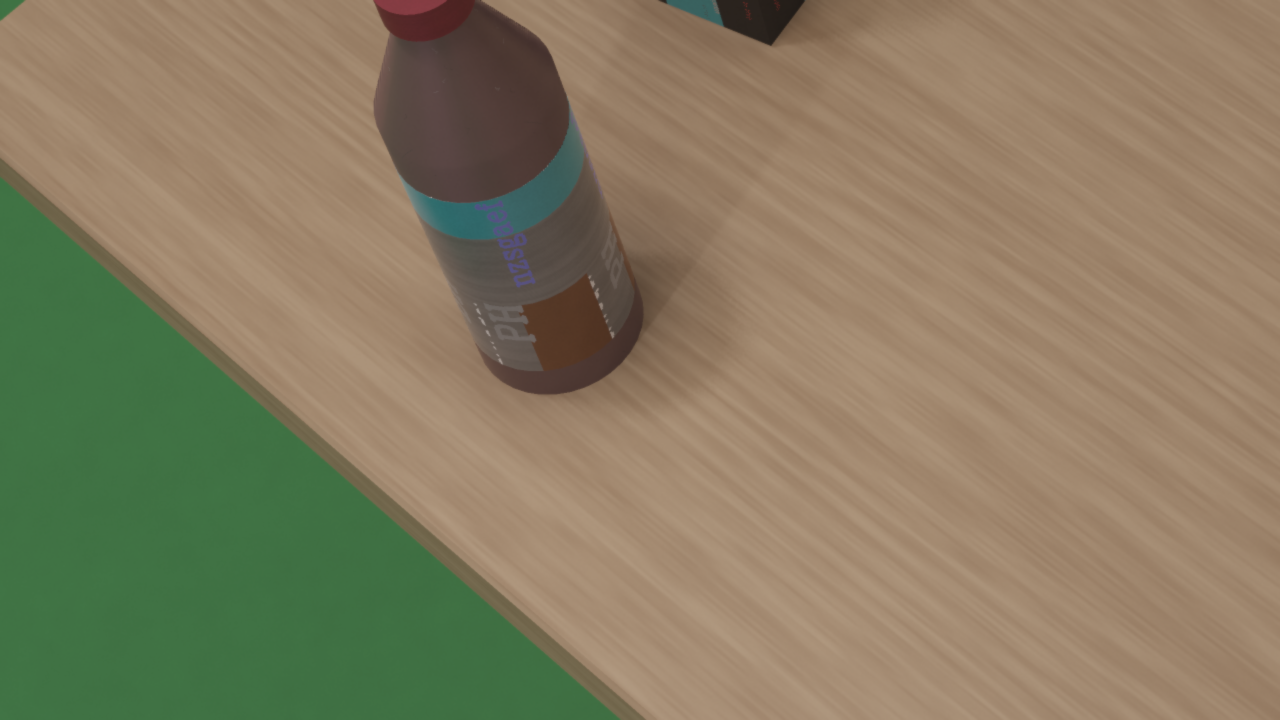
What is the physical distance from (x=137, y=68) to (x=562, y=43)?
0.165 meters

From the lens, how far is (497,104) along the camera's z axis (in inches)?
41.84

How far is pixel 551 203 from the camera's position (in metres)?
1.100

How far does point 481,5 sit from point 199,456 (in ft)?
4.392

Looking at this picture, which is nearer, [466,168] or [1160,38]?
[466,168]

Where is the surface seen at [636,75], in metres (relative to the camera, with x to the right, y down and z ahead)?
(-0.001, -0.103, 1.247)

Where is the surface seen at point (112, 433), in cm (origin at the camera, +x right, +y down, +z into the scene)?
(-36.5, 5.1, 239.0)

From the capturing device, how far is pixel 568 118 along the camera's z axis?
43.11 inches

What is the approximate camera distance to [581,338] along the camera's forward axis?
3.790 feet

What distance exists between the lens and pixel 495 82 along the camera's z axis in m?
1.060

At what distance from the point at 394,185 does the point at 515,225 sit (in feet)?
0.505

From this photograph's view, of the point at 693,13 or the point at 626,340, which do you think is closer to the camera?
the point at 626,340

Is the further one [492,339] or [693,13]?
[693,13]

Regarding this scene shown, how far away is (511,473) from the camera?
1164mm

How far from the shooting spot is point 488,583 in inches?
45.09

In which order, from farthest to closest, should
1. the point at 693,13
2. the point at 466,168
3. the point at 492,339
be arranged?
the point at 693,13
the point at 492,339
the point at 466,168

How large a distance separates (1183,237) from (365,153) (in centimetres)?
30.0

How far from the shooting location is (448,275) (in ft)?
3.734

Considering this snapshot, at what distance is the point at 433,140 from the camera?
3.502 feet

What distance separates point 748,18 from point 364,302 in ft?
0.560

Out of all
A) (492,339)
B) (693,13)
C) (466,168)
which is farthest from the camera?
(693,13)

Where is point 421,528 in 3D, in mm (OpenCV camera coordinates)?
(-74, 57, 1168)

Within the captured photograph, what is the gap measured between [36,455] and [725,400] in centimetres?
131.2
